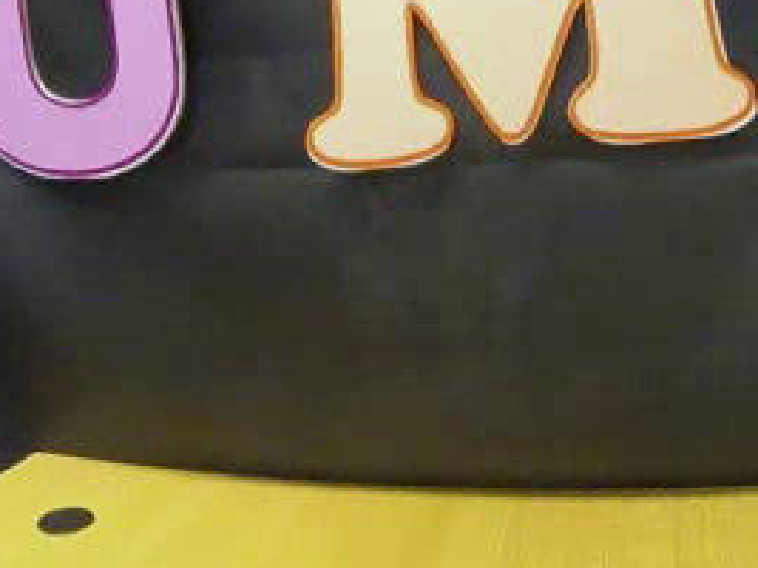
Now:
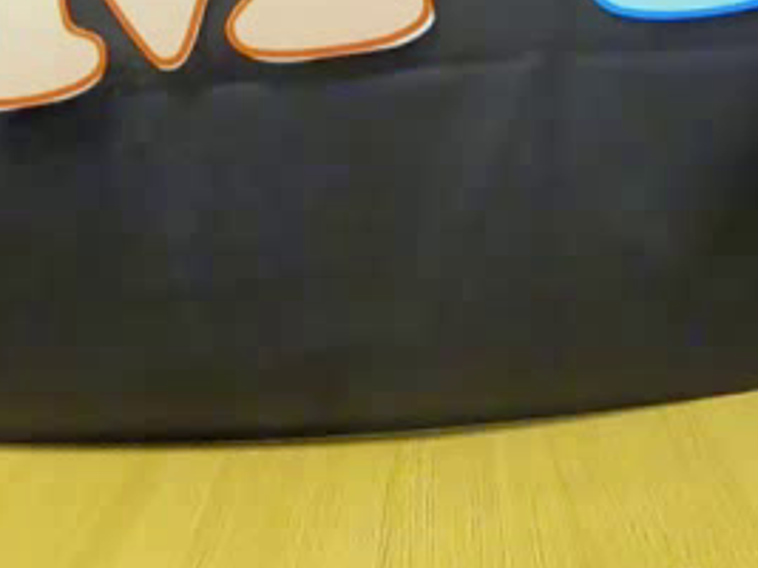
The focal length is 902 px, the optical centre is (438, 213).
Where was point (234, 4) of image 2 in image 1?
[576, 86]
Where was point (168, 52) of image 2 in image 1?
[513, 128]
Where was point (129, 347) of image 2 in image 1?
[445, 397]
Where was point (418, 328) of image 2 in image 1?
[721, 393]
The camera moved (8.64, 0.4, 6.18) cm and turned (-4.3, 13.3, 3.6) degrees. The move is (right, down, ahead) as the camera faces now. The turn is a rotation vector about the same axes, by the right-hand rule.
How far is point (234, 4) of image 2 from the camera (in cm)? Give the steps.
In image 1: (576, 86)
Lens distortion: too large to triangulate
Depth by eye ≈ 62.9 cm
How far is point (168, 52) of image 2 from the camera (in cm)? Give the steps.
In image 1: (513, 128)
Lens distortion: too large to triangulate
Depth by eye ≈ 63.0 cm
